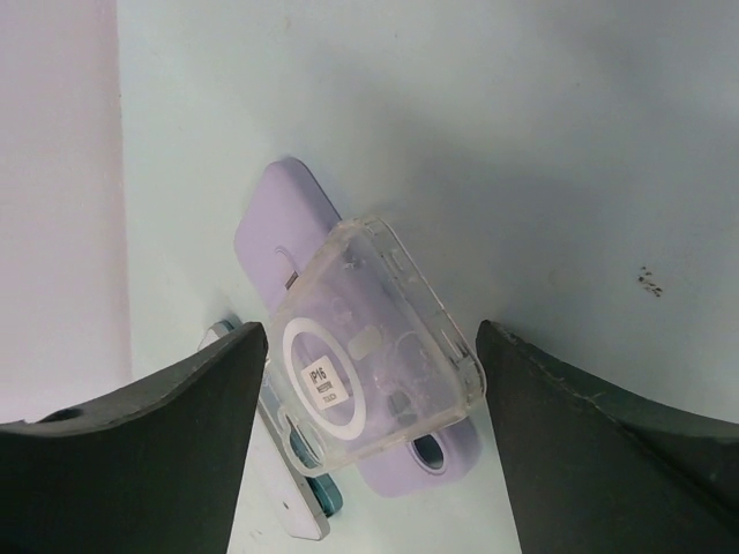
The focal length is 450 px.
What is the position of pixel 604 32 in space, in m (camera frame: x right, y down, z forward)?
(0.055, -0.056, 0.106)

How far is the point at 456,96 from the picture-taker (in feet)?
0.452

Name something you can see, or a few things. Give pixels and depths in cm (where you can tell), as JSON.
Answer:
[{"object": "purple case", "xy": [283, 221], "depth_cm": 20.1}, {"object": "phone", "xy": [290, 502]}, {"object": "clear case", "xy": [364, 364]}]

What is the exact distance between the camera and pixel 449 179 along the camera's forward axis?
0.487ft

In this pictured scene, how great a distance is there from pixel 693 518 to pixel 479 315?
0.337ft

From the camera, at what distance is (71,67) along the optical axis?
11.35 inches

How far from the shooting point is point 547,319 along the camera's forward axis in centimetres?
13.8

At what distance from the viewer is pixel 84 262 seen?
1.343ft

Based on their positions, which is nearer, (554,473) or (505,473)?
(554,473)

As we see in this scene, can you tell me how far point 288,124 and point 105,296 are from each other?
1.169 ft

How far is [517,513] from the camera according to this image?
0.112m

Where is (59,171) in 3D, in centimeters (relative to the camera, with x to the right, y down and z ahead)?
(-22.8, -7.3, 33.3)

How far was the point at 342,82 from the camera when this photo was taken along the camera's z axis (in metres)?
0.169

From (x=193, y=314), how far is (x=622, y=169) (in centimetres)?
32.3

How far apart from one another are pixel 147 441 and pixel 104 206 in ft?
1.203

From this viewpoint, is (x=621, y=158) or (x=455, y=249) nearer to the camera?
(x=621, y=158)

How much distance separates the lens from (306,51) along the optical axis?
178 millimetres

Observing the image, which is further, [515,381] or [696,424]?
[515,381]
